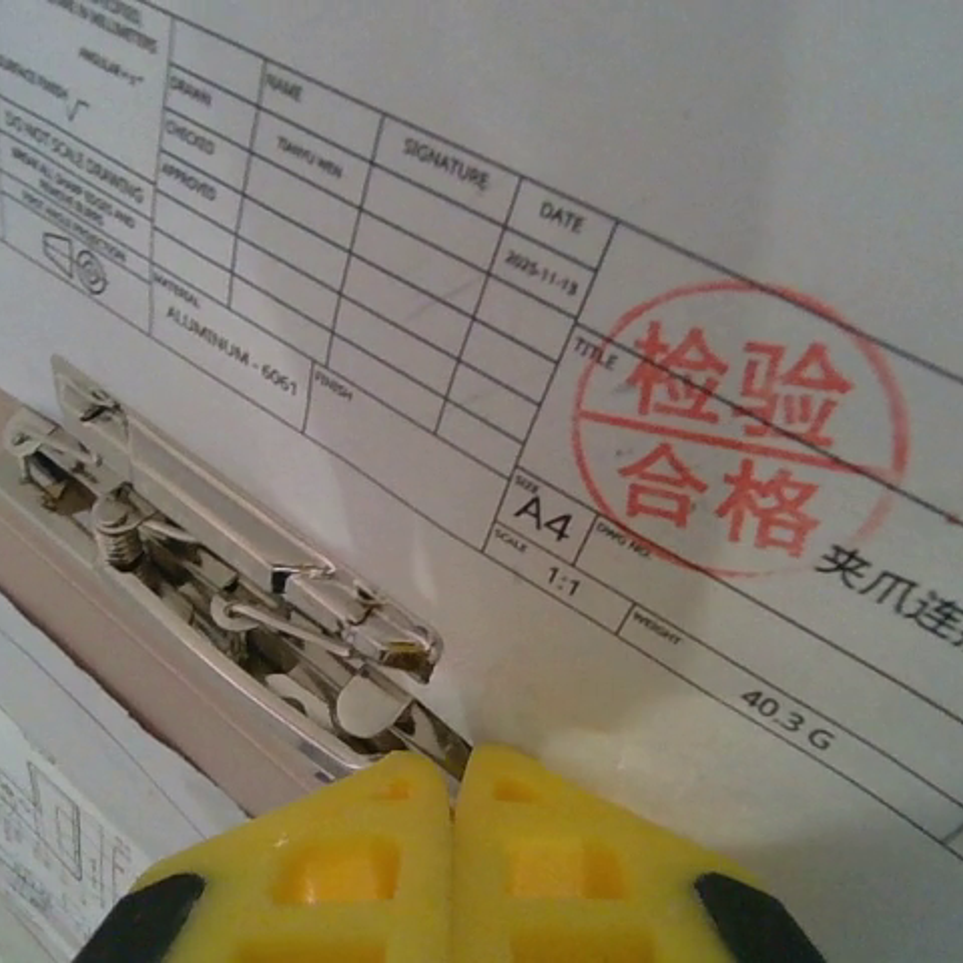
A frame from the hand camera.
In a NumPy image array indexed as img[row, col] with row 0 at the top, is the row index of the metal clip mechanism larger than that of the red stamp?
yes
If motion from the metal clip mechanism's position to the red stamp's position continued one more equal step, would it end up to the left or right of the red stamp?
right
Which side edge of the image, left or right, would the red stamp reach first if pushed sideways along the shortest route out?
right
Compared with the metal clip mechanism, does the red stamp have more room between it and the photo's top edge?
no
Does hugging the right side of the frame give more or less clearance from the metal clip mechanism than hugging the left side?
more
